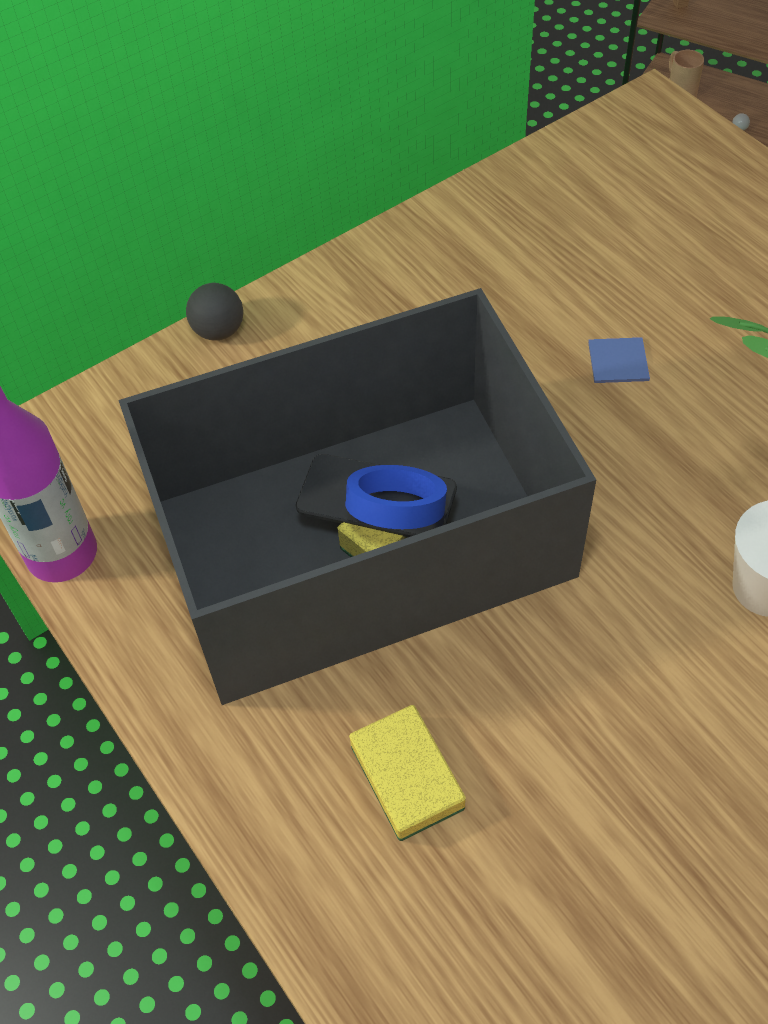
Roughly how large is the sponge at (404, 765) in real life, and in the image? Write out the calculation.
True span ≈ 10.7 cm
Edge pixels: (381, 719), (434, 824)
Span in pixels = √((434 − 381)² + (824 − 719)²) = 118 px
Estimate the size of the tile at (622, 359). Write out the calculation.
True span ≈ 6.2 cm
Edge pixels: (591, 361), (645, 359)
Span in pixels = √((645 − 591)² + (361 − 359)²) = 54 px
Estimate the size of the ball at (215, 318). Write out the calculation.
True span ≈ 6.5 cm
Edge pixels: (215, 283), (215, 340)
Span in pixels = 340 − 283 = 57 px
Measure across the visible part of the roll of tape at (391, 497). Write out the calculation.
True span ≈ 9.5 cm
Edge pixels: (346, 497), (445, 497)
Span in pixels = 445 − 346 = 99 px
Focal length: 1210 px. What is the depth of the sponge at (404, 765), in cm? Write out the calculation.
Distance = focal length × true span / span in pixels = 1210 × 10.7 / 118 = 109.7 cm
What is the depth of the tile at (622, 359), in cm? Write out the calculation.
Distance = focal length × true span / span in pixels = 1210 × 6.2 / 54 = 138.9 cm
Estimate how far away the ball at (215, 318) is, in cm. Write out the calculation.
Distance = focal length × true span / span in pixels = 1210 × 6.5 / 57 = 138.0 cm
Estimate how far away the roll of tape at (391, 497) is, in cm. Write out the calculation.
Distance = focal length × true span / span in pixels = 1210 × 9.5 / 99 = 116.1 cm
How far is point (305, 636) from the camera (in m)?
1.118
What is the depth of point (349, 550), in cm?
123.8
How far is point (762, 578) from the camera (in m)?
1.126
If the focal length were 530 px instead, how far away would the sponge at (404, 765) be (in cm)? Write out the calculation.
Distance = focal length × true span / span in pixels = 530 × 10.7 / 118 = 48.1 cm
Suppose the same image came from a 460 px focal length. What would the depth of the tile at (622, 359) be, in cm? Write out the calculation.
Distance = focal length × true span / span in pixels = 460 × 6.2 / 54 = 52.8 cm
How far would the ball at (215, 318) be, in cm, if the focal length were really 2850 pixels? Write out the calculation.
Distance = focal length × true span / span in pixels = 2850 × 6.5 / 57 = 325.0 cm
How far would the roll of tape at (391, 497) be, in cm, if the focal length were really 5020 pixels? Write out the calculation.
Distance = focal length × true span / span in pixels = 5020 × 9.5 / 99 = 481.7 cm
